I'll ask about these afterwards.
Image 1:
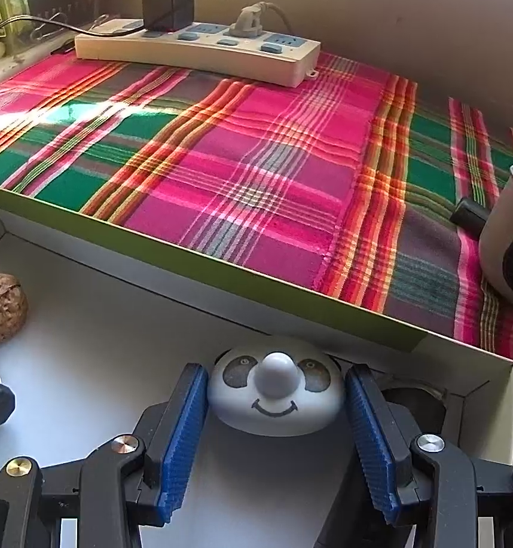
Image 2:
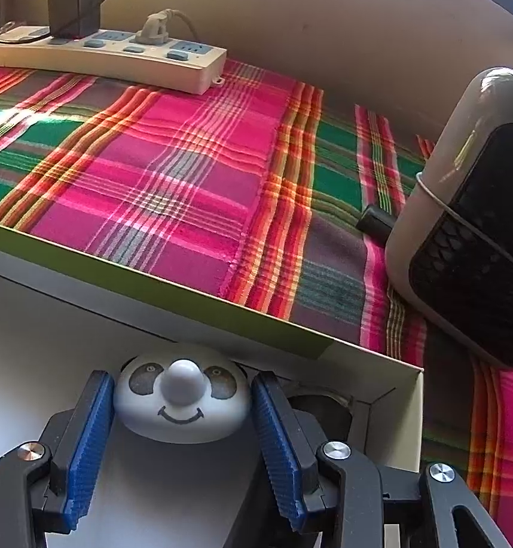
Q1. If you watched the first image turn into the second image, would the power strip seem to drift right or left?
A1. left

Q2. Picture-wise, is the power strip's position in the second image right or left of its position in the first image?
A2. left

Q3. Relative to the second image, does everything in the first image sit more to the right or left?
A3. right

